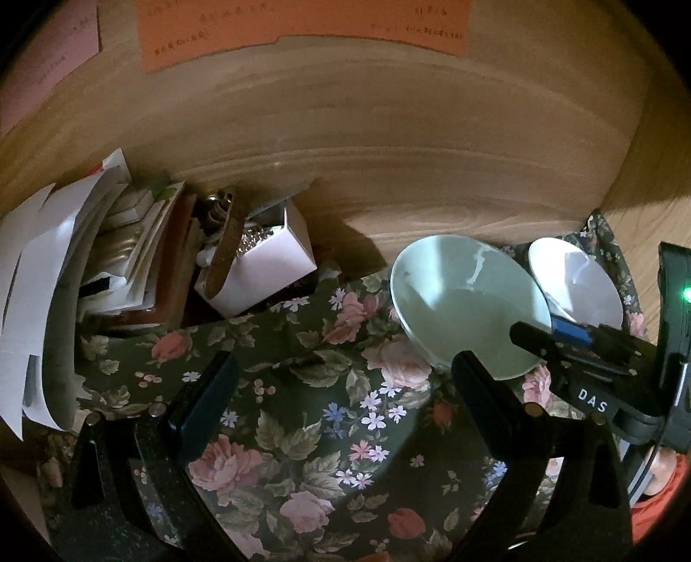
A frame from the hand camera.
Is the surface at (360, 321) further back in the scene than the surface at (278, 260)? Return a boolean.
true

What's the spatial distance between the surface at (173, 359) and the surface at (153, 195)?
~4.2in

Do you think the surface at (390, 362) or the surface at (153, 195) is closer to the camera?
the surface at (153, 195)

